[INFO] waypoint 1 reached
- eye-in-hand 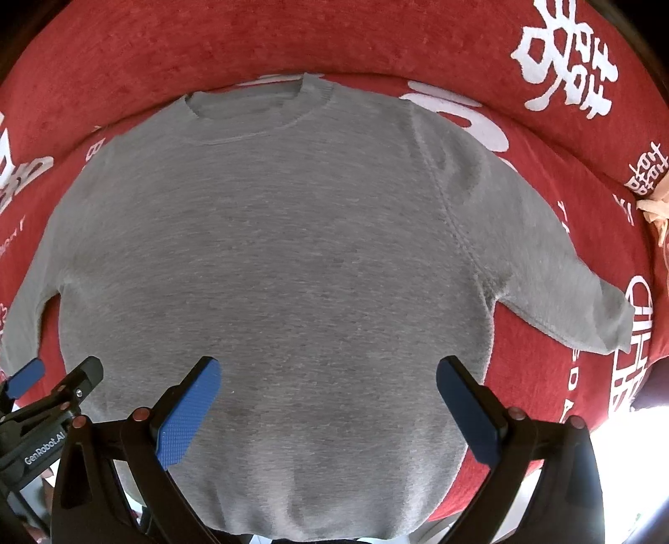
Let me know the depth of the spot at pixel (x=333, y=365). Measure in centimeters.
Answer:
16.8
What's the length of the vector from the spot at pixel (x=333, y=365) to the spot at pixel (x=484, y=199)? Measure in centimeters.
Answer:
18.6
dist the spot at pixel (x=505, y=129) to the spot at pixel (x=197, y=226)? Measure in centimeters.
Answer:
36.1
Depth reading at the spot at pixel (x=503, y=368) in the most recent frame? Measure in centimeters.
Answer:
17.4
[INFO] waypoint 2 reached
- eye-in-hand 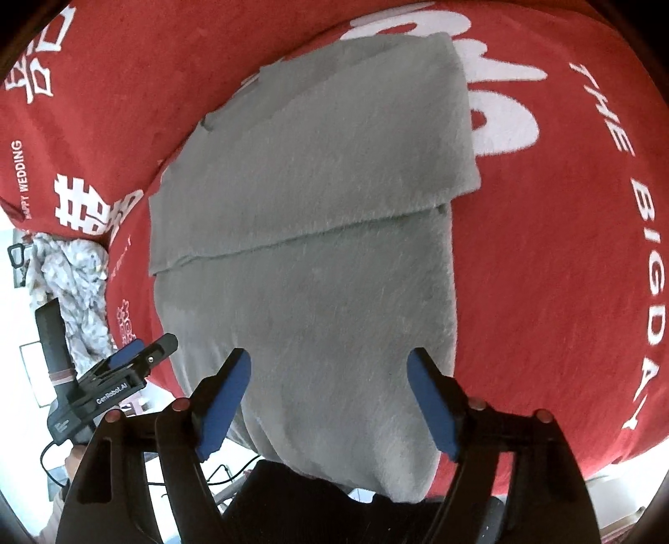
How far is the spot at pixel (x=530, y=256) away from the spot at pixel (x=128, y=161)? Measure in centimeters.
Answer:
52.5
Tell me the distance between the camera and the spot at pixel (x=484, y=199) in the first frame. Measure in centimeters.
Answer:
18.8
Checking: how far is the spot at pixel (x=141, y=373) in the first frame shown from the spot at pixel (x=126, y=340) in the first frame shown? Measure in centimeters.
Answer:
3.2
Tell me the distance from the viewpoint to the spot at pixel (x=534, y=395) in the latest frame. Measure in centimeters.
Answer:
10.0
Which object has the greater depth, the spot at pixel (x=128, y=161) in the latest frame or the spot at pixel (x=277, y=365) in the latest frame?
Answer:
spot at pixel (x=128, y=161) in the latest frame
